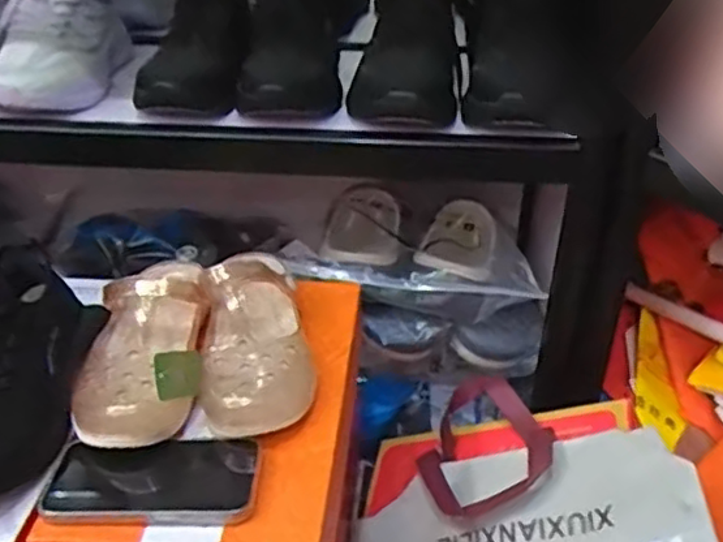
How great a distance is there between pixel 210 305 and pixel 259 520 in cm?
21.4

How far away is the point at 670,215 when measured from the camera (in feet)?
2.94

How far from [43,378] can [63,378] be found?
1.9 cm

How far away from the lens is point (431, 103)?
0.67m

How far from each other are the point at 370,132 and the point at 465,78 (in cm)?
9.6

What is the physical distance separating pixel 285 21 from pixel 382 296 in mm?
287

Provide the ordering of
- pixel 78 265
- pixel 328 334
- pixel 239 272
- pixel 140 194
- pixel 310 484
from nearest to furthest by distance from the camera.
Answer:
pixel 310 484
pixel 239 272
pixel 328 334
pixel 78 265
pixel 140 194

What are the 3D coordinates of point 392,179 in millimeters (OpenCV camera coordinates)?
(34, -99, 822)

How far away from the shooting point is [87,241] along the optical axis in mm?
856

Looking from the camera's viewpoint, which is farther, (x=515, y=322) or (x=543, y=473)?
(x=515, y=322)

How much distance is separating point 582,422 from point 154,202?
1.904 ft

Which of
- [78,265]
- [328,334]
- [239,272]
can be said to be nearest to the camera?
[239,272]

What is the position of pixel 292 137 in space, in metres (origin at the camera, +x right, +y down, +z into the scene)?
(-0.063, -0.121, 0.690)

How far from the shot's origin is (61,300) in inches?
25.59

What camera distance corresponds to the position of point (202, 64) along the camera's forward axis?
0.69 metres

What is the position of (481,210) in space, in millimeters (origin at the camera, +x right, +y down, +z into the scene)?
(135, -68, 860)

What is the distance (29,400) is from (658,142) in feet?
1.79

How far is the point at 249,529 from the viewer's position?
514mm

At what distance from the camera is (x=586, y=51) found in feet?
2.17

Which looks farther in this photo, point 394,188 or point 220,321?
point 394,188

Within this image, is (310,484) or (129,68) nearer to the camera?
(310,484)

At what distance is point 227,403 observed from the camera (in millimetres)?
558

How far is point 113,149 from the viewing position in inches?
26.67
